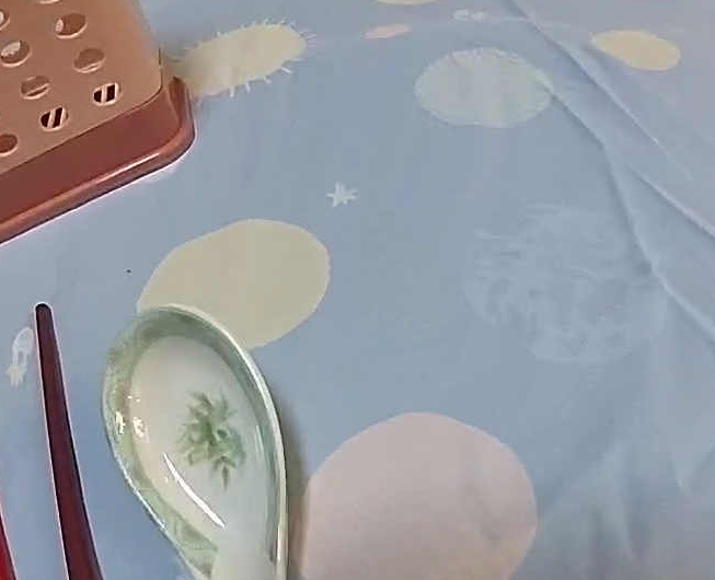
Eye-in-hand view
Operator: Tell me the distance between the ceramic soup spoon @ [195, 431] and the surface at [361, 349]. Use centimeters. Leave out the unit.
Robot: 4.3
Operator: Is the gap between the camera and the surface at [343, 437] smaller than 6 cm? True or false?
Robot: false
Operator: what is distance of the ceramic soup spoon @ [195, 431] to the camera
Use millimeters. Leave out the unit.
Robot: 136
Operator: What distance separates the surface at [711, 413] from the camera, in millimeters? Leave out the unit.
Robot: 132
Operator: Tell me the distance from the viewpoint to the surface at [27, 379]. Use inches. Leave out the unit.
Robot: 6.7
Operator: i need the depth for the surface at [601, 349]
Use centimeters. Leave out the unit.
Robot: 14.7
